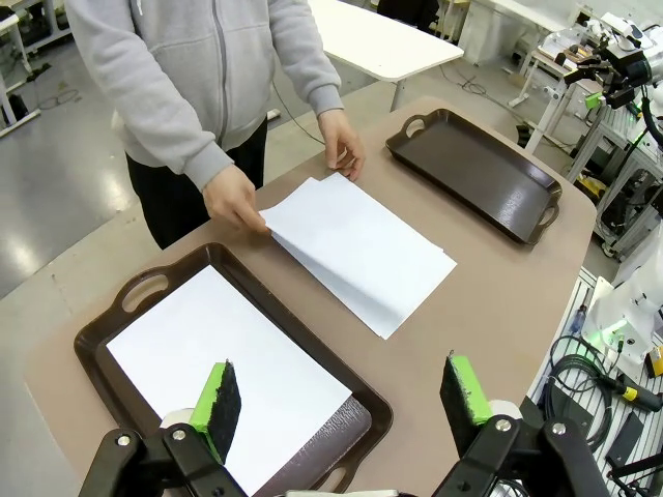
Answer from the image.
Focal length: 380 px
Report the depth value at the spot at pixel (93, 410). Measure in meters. 0.423 meters
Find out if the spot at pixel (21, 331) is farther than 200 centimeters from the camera no
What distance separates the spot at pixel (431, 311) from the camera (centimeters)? 58.5 centimeters
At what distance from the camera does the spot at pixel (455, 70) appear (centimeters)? 322.3 centimeters
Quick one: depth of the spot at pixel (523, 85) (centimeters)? 324.8 centimeters
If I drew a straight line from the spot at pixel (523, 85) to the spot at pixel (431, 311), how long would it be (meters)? 3.734 meters
